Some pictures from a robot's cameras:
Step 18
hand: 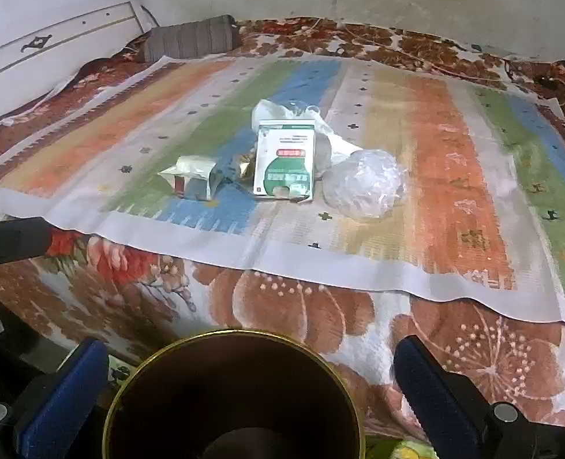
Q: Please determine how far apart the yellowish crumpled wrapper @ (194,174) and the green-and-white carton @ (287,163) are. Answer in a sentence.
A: The 3D distance between the yellowish crumpled wrapper @ (194,174) and the green-and-white carton @ (287,163) comes to 0.114 m.
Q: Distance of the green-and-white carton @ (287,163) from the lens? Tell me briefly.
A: The scene depth at the green-and-white carton @ (287,163) is 0.425 m.
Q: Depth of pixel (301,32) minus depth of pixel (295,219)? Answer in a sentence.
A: The camera's distance to pixel (301,32) is greater than its distance to pixel (295,219) by 0.799 m.
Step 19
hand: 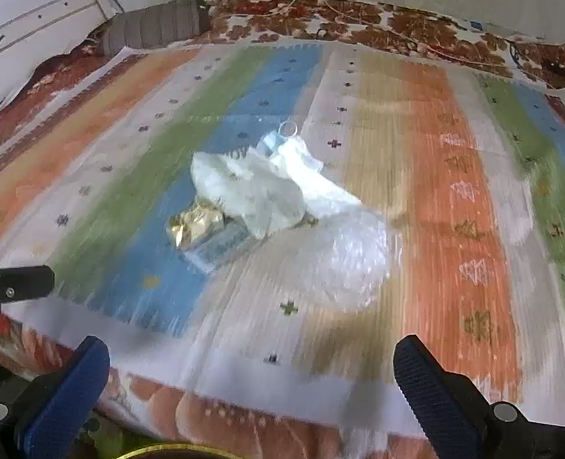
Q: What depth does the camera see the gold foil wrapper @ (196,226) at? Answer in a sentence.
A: Along the camera's viewing axis, the gold foil wrapper @ (196,226) is 0.348 m out.
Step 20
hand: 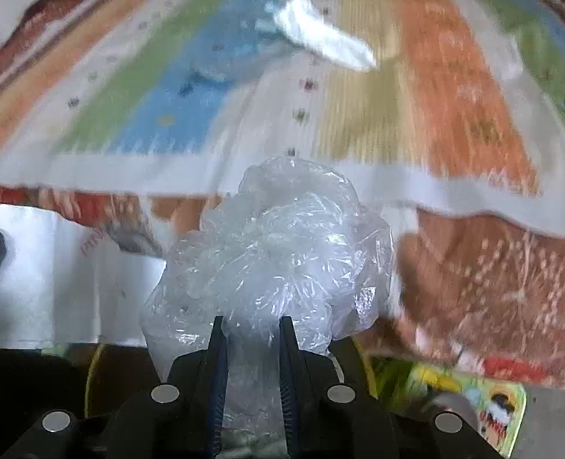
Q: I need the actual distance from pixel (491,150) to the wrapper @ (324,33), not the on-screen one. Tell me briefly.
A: Between pixel (491,150) and the wrapper @ (324,33), the distance is 0.246 m.
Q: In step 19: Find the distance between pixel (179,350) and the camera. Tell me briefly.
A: The z-distance from the camera to pixel (179,350) is 0.291 m.
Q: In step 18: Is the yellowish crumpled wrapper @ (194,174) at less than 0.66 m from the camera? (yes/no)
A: Yes
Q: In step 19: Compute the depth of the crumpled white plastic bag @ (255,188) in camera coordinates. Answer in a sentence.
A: The estimated depth of the crumpled white plastic bag @ (255,188) from the camera is 0.362 m.
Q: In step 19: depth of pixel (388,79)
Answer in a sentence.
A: Relative to the camera, pixel (388,79) sits at a depth of 0.694 m.
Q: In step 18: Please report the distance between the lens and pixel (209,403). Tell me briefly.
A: The scene depth at pixel (209,403) is 0.431 m.
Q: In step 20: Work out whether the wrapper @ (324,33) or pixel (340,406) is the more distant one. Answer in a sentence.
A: Out of the wrapper @ (324,33) and pixel (340,406), the one further from the camera is the wrapper @ (324,33).
